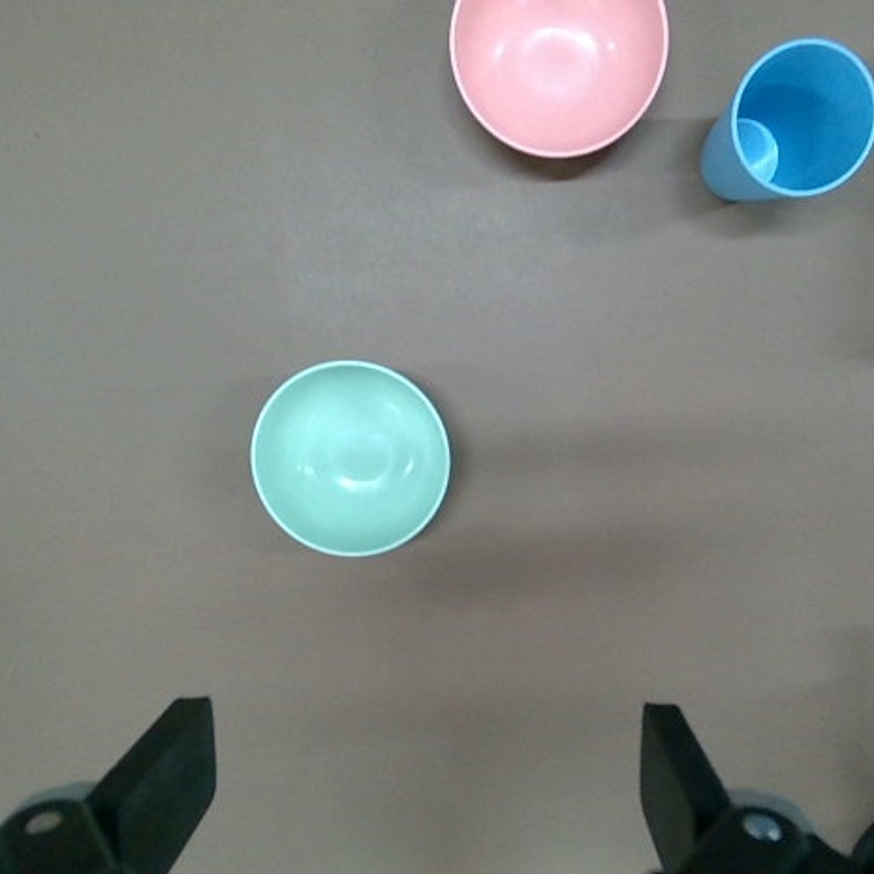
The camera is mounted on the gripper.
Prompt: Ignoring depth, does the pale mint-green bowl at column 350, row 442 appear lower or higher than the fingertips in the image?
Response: Higher.

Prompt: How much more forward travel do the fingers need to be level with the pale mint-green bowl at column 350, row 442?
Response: Approx. 38.2 centimetres.

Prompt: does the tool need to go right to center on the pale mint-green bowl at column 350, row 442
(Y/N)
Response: N.

